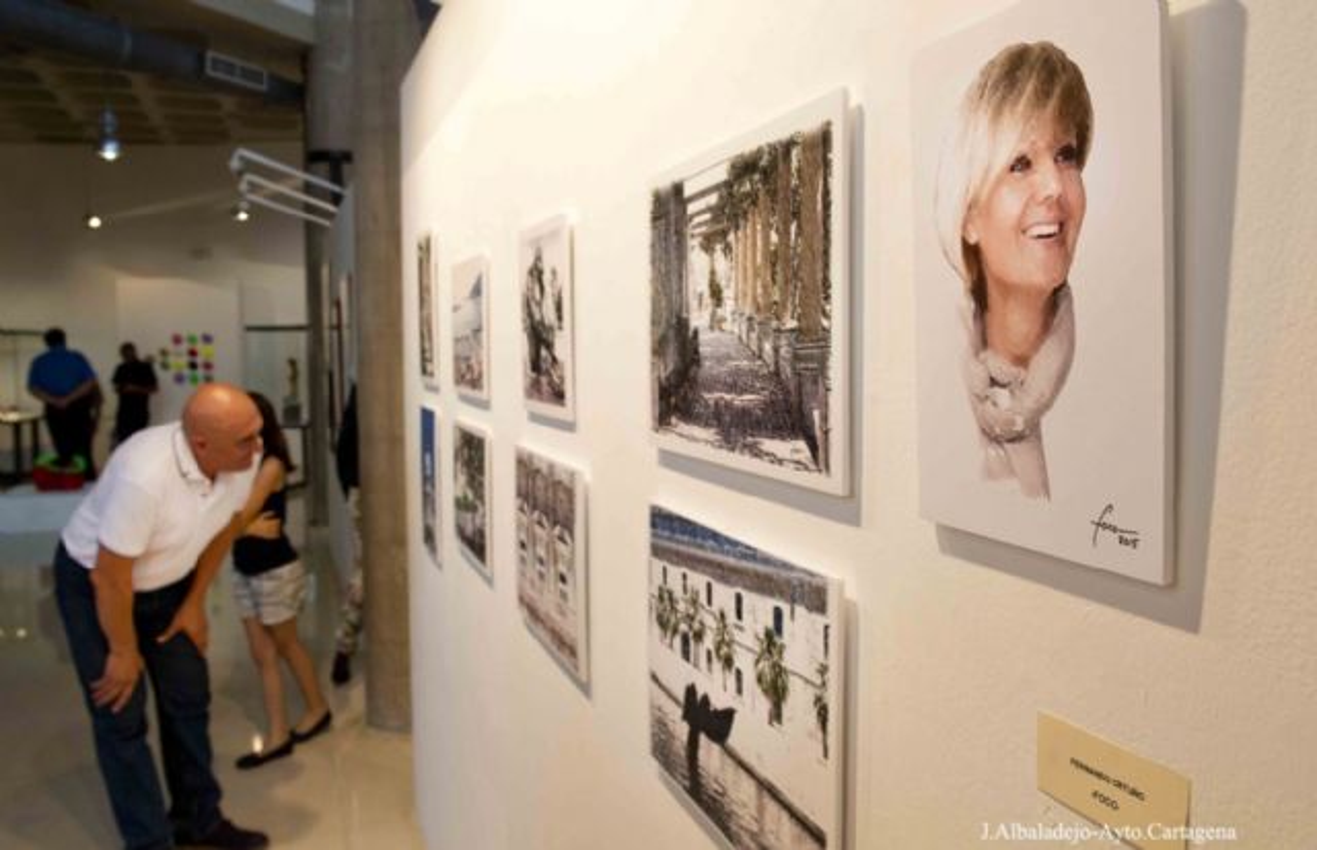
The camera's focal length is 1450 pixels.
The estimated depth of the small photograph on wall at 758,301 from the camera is 1.82 m.
